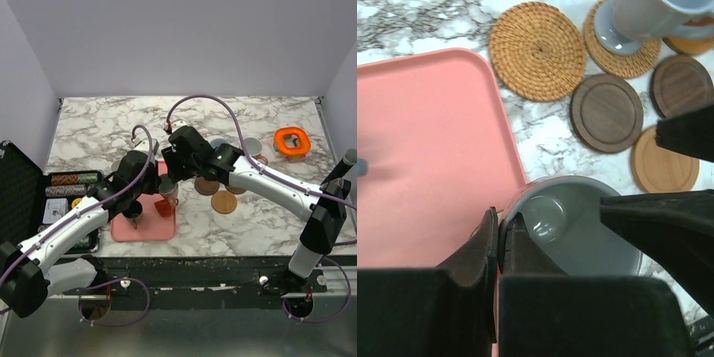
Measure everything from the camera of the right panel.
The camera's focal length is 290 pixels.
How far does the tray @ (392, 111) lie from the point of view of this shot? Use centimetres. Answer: Its depth is about 26.5 centimetres.
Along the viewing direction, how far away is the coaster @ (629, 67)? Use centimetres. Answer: 33.9 centimetres or so.
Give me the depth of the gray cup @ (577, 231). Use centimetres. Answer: About 16.9 centimetres from the camera.
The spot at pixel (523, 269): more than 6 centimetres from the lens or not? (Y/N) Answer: Y
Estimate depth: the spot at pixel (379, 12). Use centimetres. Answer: Looks like 27.1 centimetres.
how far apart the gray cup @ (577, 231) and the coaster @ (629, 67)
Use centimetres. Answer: Estimated: 24.7 centimetres.
